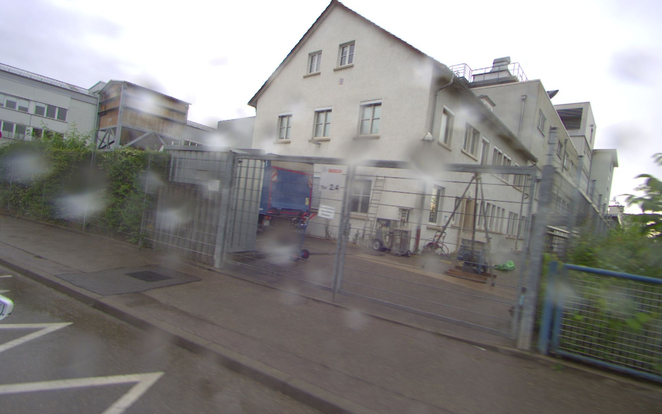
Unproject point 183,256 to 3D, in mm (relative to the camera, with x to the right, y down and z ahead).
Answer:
(-3153, 809, 7208)

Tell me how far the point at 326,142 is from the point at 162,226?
9.86 meters

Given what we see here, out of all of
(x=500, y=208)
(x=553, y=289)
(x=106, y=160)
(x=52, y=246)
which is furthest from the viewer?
(x=500, y=208)

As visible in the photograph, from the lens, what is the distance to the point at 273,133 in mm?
18782

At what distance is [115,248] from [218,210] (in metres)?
2.90

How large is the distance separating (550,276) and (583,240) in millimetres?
2897

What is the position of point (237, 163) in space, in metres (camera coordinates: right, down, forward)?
(-1.83, -0.97, 6.52)

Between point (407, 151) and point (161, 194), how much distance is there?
8.98m

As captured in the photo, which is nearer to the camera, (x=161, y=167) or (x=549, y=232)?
(x=549, y=232)

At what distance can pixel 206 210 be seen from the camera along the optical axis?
697 centimetres

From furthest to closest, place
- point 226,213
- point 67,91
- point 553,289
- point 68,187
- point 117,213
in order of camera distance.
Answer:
point 67,91
point 68,187
point 117,213
point 226,213
point 553,289

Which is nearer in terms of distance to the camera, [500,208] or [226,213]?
[226,213]

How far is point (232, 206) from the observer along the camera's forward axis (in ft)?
21.4

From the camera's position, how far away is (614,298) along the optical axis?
4.27 meters

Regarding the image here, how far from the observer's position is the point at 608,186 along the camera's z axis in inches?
2288

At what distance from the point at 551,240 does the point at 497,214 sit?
1793 cm

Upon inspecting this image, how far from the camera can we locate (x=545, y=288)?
4.36 meters

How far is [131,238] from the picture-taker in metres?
8.00

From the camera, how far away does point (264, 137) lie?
1931cm

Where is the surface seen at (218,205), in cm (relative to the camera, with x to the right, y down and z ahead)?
(-226, -20, 676)

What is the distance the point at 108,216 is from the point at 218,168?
11.7ft

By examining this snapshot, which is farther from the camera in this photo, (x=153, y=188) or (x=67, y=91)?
(x=67, y=91)

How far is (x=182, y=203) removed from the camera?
7292 mm
